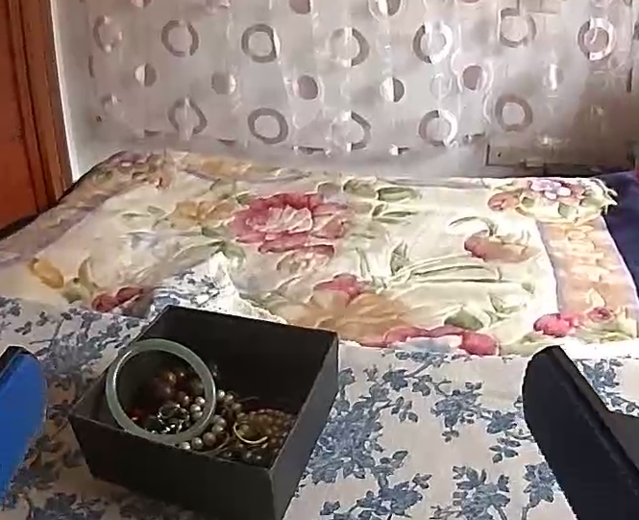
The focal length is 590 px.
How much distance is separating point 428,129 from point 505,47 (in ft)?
1.389

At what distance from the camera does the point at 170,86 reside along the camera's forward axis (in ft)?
7.229

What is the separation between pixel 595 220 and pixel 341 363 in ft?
3.378

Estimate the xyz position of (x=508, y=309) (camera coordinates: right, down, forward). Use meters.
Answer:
(0.322, 0.090, 0.973)

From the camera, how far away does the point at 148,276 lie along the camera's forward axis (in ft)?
3.632

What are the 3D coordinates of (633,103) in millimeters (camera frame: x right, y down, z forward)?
(1186, -549, 1937)

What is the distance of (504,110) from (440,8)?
1.446 ft

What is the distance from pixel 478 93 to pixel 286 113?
723 mm

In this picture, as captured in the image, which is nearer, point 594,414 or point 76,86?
point 594,414

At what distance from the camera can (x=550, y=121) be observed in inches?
79.86

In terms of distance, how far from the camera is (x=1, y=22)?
1165 millimetres

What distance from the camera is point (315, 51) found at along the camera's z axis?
2064 millimetres

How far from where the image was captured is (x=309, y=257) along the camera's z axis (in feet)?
3.851

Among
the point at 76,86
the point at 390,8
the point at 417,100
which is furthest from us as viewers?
the point at 76,86

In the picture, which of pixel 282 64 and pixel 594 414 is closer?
pixel 594 414

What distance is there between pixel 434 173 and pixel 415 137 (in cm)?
15.8

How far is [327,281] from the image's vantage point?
1.072 m

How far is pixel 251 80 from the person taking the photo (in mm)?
2149

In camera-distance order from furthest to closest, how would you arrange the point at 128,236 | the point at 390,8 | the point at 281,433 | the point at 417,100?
the point at 417,100
the point at 390,8
the point at 128,236
the point at 281,433

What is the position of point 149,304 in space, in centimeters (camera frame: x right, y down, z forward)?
(-26.5, 7.3, 90.4)

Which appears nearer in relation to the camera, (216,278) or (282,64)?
(216,278)

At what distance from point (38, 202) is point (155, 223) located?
376mm

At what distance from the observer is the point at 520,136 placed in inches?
81.82
